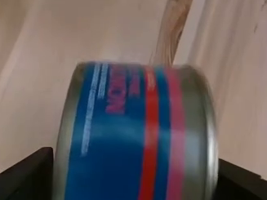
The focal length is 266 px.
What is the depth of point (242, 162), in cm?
15.9
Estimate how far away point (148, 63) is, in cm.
16.3
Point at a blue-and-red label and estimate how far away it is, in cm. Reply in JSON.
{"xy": [135, 160], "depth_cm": 7.3}
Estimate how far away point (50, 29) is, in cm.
16.0
